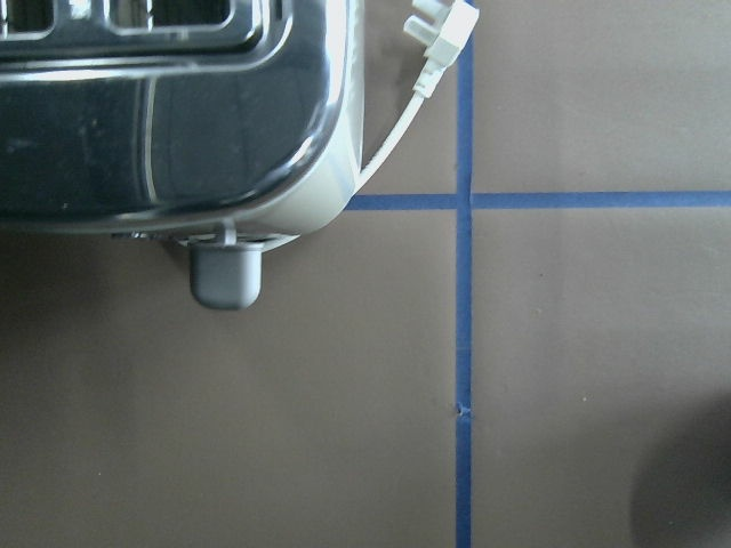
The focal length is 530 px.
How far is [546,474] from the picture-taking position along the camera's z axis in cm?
34.2

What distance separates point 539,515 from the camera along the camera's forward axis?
1.126 feet

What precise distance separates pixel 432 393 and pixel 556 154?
170 millimetres

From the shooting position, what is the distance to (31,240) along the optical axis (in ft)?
1.124

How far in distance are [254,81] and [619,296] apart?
274mm

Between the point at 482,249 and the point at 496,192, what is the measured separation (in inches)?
1.46

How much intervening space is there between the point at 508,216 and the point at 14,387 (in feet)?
1.114

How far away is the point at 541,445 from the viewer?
13.44 inches

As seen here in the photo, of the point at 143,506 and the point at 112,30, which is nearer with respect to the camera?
the point at 112,30

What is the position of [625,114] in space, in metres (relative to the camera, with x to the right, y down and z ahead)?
(0.162, -0.102, 0.332)

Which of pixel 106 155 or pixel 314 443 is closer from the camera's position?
pixel 106 155

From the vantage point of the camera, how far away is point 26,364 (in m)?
0.346

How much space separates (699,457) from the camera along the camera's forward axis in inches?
13.37

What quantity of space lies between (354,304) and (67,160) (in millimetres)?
207

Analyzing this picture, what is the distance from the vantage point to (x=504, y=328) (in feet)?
1.113

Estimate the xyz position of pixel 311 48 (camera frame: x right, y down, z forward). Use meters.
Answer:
(-0.016, -0.067, 0.156)

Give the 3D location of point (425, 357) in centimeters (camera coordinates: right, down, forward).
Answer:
(3.8, 5.2, 34.1)

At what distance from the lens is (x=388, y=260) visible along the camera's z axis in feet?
1.112

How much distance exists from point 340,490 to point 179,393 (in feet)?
0.401

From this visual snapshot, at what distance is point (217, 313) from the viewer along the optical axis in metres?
0.343

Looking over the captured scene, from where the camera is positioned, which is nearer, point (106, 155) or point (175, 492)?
point (106, 155)
